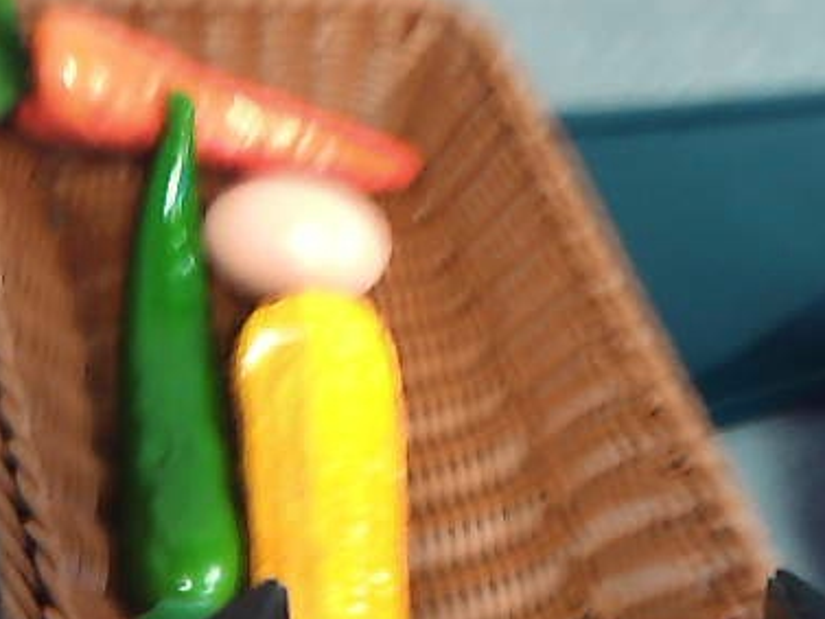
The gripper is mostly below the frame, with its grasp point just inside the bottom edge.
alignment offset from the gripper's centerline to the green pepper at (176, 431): left 10.3 centimetres and down 4.7 centimetres
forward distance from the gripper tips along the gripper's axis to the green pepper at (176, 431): 15.6 centimetres
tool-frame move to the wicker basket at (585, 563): right 1.7 centimetres, down 10.9 centimetres and forward 18.5 centimetres
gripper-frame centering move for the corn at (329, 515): left 5.6 centimetres and down 6.3 centimetres
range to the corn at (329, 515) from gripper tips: 16.0 centimetres
